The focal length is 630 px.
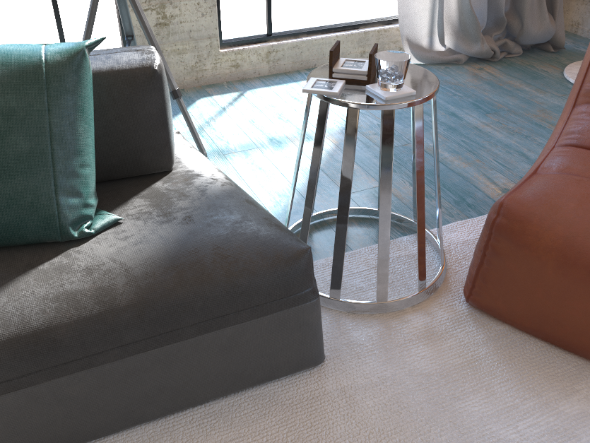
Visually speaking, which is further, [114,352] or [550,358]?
[550,358]

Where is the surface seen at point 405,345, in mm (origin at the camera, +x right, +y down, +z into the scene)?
(300, 339, 1709)

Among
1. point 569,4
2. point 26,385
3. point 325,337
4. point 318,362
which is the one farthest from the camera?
point 569,4

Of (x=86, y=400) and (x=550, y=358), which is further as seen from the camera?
(x=550, y=358)

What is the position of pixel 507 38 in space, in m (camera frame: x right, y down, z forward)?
(1.26, -1.09, 3.78)

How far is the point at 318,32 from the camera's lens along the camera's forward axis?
141 inches

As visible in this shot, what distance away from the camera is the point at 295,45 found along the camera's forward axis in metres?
3.51

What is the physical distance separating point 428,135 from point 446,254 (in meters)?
0.93

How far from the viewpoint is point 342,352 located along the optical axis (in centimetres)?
169

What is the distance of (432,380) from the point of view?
1.60m

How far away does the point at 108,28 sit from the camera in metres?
3.12

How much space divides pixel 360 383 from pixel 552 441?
46 centimetres

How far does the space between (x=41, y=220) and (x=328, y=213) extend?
109 centimetres

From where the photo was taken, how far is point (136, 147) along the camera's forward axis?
1.71 m

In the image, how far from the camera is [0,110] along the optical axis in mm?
1364

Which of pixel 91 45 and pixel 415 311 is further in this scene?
pixel 415 311

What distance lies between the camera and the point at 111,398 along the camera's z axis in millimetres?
1397

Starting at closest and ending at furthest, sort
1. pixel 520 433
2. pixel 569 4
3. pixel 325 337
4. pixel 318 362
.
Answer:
1. pixel 520 433
2. pixel 318 362
3. pixel 325 337
4. pixel 569 4

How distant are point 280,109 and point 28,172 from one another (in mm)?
1859

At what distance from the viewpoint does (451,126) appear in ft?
9.60

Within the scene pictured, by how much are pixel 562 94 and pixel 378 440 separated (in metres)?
2.45

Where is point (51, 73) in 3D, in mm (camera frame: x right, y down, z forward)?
(-551, -335, 1412)

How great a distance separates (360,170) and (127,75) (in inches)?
46.7
